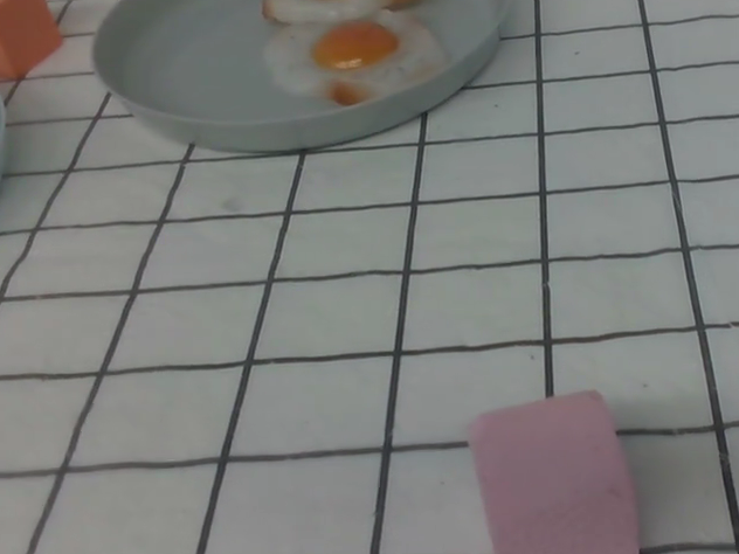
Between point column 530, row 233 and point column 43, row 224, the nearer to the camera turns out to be point column 530, row 233.
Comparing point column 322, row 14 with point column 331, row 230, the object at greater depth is point column 322, row 14.
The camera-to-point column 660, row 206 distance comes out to 37 cm.
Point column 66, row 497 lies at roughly 32 cm from the camera.
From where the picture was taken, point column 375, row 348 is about 34 cm away.
